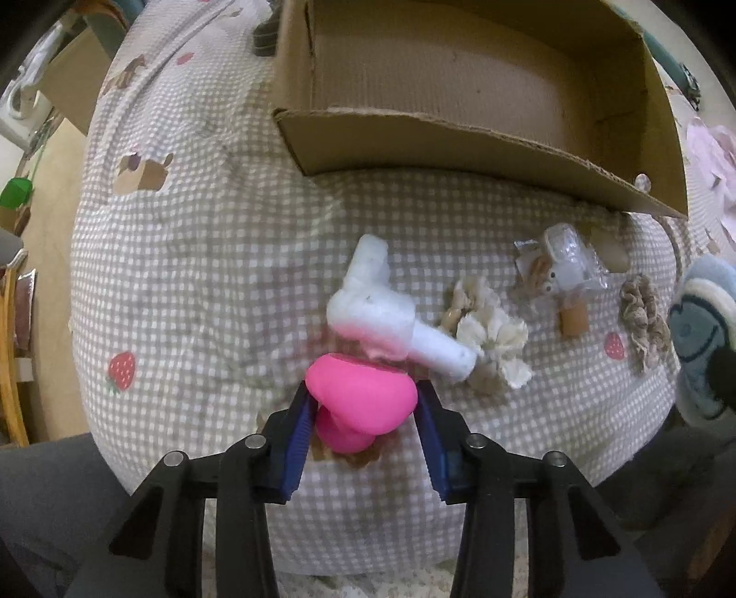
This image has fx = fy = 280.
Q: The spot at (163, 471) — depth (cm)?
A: Depth: 5.6 cm.
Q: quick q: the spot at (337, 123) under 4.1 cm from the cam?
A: no
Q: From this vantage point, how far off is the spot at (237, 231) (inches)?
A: I'd estimate 5.1 in.
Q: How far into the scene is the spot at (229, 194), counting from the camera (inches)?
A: Around 5.1 in.
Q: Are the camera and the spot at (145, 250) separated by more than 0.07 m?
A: yes
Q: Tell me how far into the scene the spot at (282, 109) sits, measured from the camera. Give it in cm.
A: Roughly 6.3 cm from the viewpoint.
